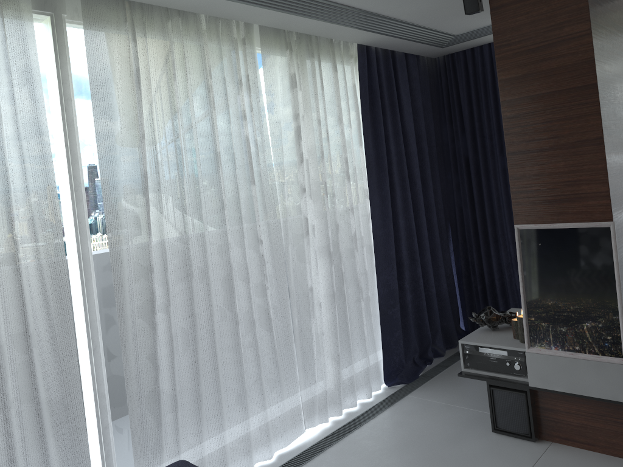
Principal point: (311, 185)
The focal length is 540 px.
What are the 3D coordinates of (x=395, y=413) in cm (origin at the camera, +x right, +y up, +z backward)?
(55, -150, -352)

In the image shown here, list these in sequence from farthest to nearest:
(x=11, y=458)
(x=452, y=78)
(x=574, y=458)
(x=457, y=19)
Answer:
(x=452, y=78) > (x=457, y=19) > (x=574, y=458) > (x=11, y=458)

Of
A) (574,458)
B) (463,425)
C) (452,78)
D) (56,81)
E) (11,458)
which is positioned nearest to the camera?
(11,458)

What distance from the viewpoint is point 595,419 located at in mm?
2791

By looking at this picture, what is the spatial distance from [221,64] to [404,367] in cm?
263

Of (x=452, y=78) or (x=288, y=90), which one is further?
(x=452, y=78)

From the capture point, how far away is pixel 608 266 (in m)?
2.68

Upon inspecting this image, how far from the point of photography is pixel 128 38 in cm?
262

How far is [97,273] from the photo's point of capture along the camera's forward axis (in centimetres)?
268

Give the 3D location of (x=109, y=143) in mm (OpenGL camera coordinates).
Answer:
(-957, 201, -2543)

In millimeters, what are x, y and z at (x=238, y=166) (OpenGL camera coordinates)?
(-429, 113, -3145)

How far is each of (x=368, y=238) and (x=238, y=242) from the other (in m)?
1.23

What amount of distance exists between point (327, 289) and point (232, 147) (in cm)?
118

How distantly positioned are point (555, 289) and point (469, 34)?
2083 mm

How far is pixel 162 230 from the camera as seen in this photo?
8.87 ft

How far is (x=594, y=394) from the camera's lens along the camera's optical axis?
2733mm

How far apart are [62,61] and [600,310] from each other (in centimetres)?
291

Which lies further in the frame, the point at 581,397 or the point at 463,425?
the point at 463,425

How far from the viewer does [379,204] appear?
4.08 metres

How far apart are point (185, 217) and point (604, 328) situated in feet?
7.19

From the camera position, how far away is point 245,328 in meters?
3.08

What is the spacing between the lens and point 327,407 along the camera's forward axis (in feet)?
11.4

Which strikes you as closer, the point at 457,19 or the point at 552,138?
the point at 552,138
